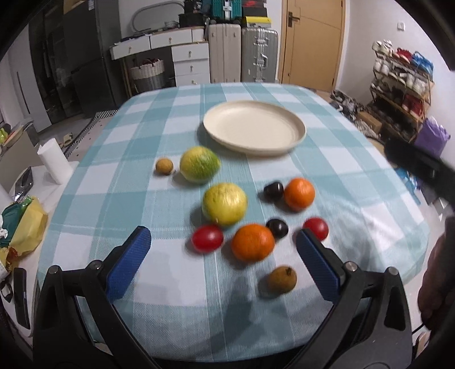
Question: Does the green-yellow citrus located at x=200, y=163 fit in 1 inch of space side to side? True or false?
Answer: False

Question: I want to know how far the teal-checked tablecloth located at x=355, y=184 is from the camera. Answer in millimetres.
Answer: Approximately 279 millimetres

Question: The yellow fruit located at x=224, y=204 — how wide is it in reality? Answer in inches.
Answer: Approximately 2.1 inches

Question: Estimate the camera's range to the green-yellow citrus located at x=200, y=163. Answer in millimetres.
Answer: Approximately 250 millimetres

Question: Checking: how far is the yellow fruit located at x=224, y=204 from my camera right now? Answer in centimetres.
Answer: Approximately 19.3 centimetres

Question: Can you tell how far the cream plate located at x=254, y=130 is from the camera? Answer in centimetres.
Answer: Approximately 39.1 centimetres

